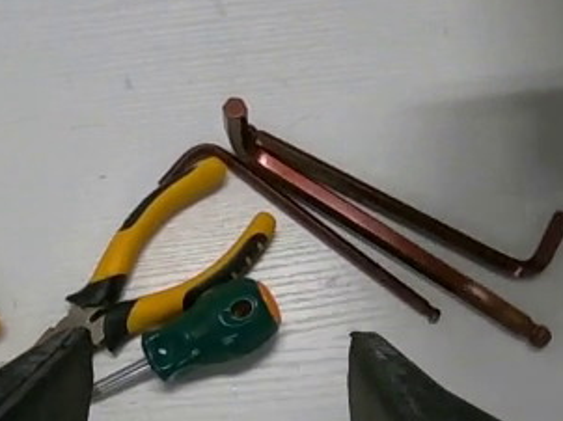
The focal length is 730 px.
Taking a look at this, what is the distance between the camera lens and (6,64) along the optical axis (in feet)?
1.25

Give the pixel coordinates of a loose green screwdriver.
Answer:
(211, 332)

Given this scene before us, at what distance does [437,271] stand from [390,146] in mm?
68

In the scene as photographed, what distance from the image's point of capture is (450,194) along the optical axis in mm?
361

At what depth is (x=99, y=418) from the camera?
324 mm

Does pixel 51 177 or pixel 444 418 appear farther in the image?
pixel 51 177

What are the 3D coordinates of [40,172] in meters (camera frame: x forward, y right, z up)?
(0.362, -0.121, 0.019)

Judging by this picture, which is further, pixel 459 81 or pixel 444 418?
pixel 459 81

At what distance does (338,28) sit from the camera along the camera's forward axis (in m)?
0.39

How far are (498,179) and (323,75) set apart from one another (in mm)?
102

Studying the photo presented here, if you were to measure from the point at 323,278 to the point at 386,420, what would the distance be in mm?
246

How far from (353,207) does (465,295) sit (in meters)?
0.07

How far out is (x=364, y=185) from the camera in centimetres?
35.5

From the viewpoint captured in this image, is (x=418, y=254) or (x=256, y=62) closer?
(x=418, y=254)

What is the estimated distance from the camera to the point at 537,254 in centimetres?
34.8

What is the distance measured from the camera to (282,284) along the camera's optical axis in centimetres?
34.6

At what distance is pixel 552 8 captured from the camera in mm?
395

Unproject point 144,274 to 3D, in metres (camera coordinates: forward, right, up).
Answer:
(0.346, -0.065, -0.031)
